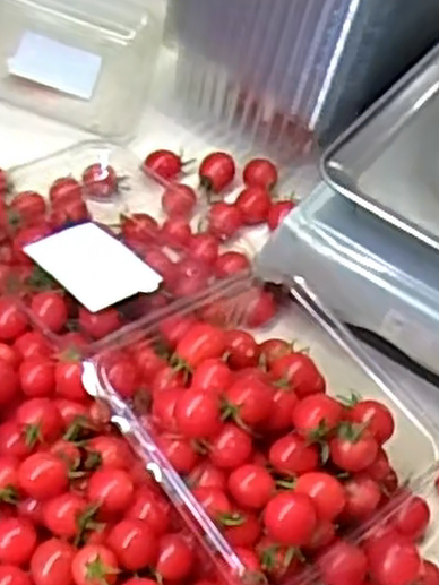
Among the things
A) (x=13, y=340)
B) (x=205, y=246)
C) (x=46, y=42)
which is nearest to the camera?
(x=13, y=340)

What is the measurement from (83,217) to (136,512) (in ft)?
0.789

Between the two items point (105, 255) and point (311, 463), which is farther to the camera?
point (105, 255)

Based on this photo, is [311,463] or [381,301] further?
[381,301]

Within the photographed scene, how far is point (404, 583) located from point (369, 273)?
0.199m

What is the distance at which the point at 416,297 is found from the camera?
0.583 meters

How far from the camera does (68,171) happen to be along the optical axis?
28.08 inches

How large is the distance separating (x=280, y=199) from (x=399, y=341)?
181 mm

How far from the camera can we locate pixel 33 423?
1.630 feet

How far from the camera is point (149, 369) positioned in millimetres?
574

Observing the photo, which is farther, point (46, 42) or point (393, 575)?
point (46, 42)

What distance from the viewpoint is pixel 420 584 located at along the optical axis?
0.526 m

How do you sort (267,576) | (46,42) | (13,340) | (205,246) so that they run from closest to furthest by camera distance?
(267,576), (13,340), (205,246), (46,42)

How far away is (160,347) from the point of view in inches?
22.85

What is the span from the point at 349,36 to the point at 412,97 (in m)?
0.059

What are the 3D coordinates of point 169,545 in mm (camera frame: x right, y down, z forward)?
(-29, 149, 506)

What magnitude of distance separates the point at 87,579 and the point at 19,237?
281mm

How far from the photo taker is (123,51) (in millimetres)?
837

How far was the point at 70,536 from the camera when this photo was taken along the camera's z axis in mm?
492

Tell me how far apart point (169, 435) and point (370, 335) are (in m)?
0.179

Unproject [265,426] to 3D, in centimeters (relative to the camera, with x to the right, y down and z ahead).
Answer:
(2.7, 7.9, 52.0)

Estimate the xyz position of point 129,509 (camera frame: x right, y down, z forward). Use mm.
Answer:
(-53, 129, 513)

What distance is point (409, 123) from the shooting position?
61.5cm
